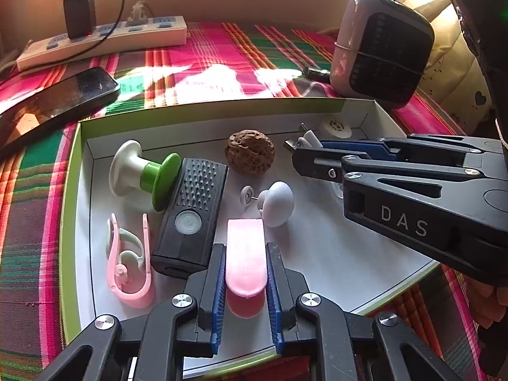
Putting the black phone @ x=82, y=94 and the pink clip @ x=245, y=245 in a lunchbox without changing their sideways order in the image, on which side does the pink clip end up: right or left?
right

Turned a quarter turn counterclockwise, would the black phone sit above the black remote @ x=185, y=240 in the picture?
no

